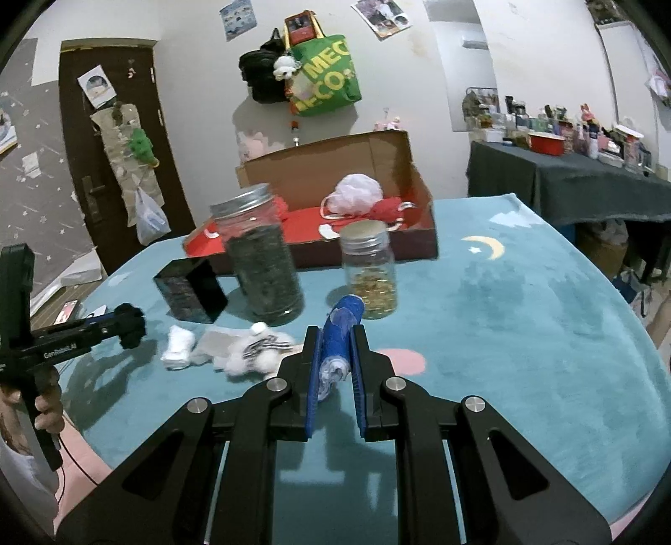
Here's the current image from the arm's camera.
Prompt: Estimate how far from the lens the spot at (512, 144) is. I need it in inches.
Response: About 34 inches

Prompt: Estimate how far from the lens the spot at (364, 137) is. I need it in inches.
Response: About 18 inches

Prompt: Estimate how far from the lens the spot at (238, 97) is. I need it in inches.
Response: About 46 inches

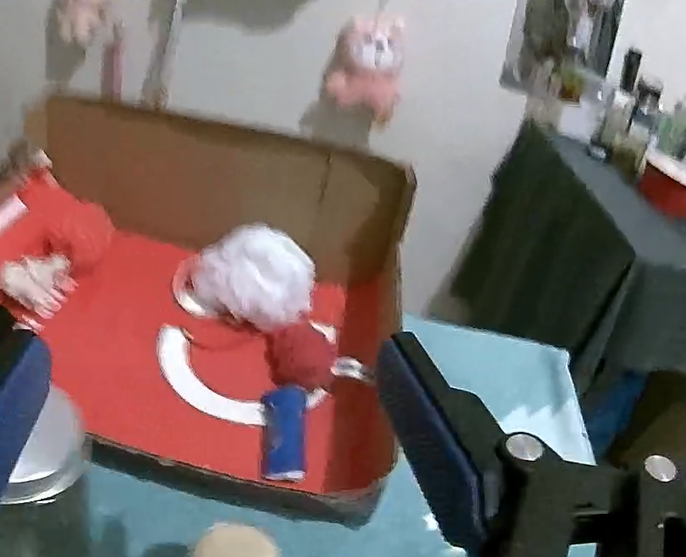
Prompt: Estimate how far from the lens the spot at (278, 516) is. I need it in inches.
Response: About 12 inches

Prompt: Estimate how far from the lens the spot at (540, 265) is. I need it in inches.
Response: About 39 inches

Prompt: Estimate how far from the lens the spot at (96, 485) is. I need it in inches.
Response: About 11 inches

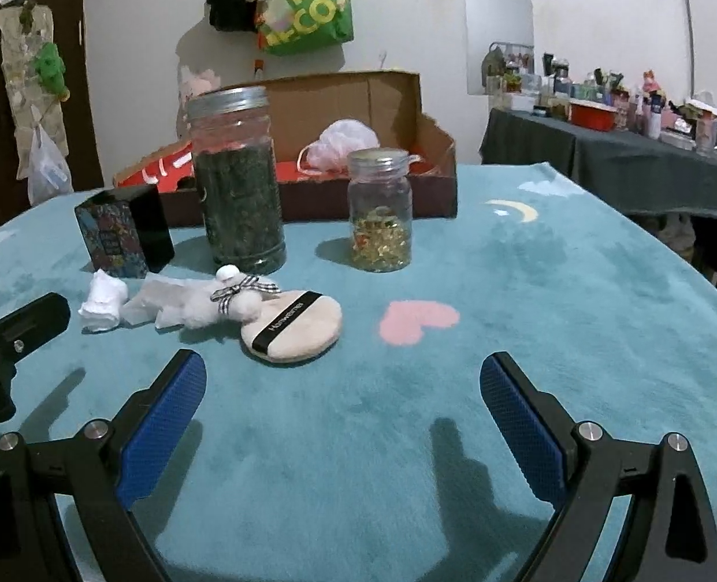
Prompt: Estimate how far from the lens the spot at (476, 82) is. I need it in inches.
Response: About 45 inches

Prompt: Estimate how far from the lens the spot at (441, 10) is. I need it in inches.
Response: About 39 inches

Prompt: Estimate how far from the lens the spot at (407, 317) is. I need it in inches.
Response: About 8 inches

